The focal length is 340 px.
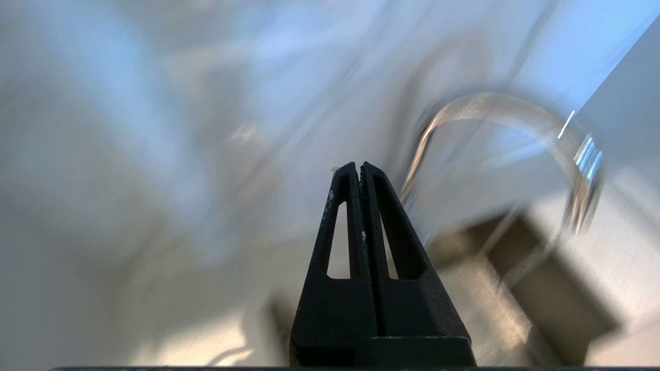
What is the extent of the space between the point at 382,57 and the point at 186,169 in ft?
0.914

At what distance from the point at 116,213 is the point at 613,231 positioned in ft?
2.626

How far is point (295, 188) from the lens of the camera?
1.680ft

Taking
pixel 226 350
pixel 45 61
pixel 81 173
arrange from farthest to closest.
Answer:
pixel 226 350 → pixel 81 173 → pixel 45 61

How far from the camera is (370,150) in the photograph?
19.61 inches

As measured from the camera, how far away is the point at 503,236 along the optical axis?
0.664 meters

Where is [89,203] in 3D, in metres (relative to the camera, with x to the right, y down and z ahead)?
(-0.297, 0.014, 0.408)

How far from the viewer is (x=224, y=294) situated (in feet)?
1.820

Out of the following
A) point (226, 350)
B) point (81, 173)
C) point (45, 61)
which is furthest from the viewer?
point (226, 350)

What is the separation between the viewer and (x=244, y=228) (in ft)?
1.784

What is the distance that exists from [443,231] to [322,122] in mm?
303

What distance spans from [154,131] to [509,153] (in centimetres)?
56.6

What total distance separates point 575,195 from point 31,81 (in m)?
0.815

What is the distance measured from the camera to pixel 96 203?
412mm

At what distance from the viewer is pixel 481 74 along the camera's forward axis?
0.450 meters

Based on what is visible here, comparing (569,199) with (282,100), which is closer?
(282,100)

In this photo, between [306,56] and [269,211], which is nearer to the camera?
[306,56]

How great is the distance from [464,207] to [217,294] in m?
0.460

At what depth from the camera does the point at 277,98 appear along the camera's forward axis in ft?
1.271

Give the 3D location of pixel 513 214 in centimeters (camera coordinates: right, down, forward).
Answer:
(34.4, 4.2, 61.7)

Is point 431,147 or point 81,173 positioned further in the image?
point 431,147

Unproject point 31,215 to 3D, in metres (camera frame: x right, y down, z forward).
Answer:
(-0.335, 0.026, 0.372)

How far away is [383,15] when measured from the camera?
35.3 centimetres
